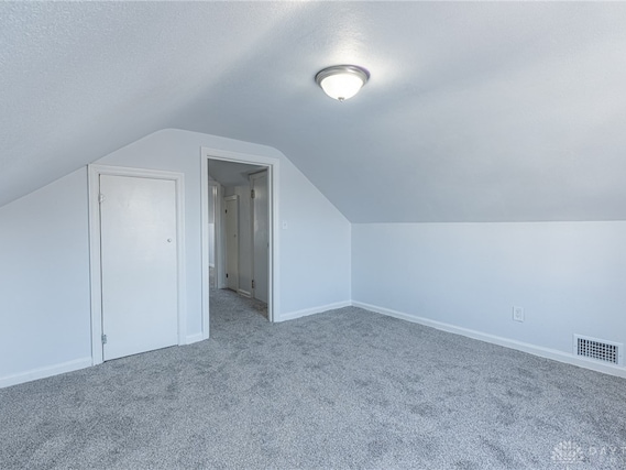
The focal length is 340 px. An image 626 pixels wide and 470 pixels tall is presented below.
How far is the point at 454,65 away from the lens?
5.87ft

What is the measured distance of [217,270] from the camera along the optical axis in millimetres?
6396

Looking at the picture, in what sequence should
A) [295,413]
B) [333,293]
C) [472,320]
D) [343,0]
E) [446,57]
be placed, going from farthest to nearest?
1. [333,293]
2. [472,320]
3. [295,413]
4. [446,57]
5. [343,0]

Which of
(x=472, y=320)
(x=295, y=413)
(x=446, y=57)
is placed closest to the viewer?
(x=446, y=57)

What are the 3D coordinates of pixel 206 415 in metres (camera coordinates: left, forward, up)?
(0.66, 2.10, -1.12)

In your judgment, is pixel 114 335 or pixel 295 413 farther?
pixel 114 335

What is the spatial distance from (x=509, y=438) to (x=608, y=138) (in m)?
1.84

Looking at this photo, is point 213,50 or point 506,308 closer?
point 213,50

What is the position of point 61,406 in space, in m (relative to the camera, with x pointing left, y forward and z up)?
(1.63, 2.22, -1.11)

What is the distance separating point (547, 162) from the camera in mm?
2347

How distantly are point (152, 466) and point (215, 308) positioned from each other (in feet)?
10.3

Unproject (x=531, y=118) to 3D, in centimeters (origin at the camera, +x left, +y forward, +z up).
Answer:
(-137, 207, 73)

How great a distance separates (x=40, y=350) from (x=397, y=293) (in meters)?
3.52

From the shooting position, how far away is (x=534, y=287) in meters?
2.99

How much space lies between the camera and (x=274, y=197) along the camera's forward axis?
4.03 metres

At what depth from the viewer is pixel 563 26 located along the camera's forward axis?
4.68ft

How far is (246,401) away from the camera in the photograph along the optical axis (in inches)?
88.9

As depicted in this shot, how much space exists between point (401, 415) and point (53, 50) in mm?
2285

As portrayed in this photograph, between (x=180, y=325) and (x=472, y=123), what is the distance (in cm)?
309

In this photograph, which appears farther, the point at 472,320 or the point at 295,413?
the point at 472,320

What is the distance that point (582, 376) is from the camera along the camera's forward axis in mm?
2492

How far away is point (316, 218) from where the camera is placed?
440 centimetres

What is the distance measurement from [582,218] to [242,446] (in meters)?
2.98
